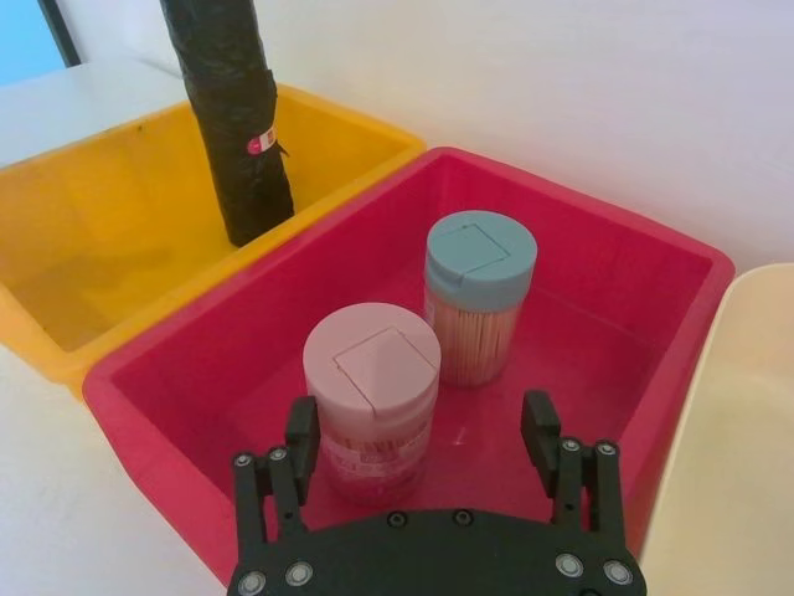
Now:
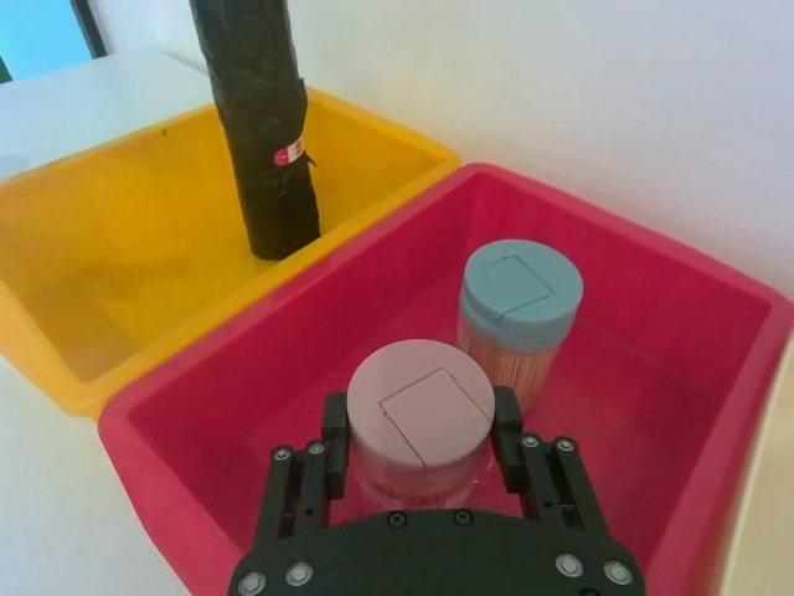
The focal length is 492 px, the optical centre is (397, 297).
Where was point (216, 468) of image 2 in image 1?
[199, 440]
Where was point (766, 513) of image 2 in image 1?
[715, 456]
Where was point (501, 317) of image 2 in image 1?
[461, 278]
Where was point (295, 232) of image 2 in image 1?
[271, 220]
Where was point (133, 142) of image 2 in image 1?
[109, 137]
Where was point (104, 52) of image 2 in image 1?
[78, 61]
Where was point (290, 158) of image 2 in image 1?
[263, 147]
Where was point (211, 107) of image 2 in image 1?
[185, 103]
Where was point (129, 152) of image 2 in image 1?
[106, 147]
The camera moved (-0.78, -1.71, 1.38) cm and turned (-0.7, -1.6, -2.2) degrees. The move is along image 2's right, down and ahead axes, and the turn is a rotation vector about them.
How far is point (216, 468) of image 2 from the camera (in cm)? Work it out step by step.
Match in image 1: (199, 440)
Lens distortion: small
Without the rotation = (199, 440) rotated by (0.7, 1.6, 2.2) degrees = (210, 425)
Disparity in y = 425 - 468 = -43 px
Pixels from centre = 425 - 297 = 128 px
Depth = (focal length · move down - pixels from centre · move ahead) / disparity = (492 · (-1.71) - 128 · 1.38) / (-43) = (-841.32 - 176.64) / (-43) = -1017.96 / (-43) = 23.7 cm
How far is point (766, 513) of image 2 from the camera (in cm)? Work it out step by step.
Match in image 1: (715, 456)
Lens distortion: small
Without the rotation = (715, 456) rotated by (0.7, 1.6, 2.2) degrees = (727, 465)
Disparity in y = 465 - 513 = -48 px
Pixels from centre = 465 - 297 = 168 px
Depth = (focal length · move down - pixels from centre · move ahead) / disparity = (492 · (-1.71) - 168 · 1.38) / (-48) = (-841.32 - 231.84) / (-48) = -1073.16 / (-48) = 22.4 cm
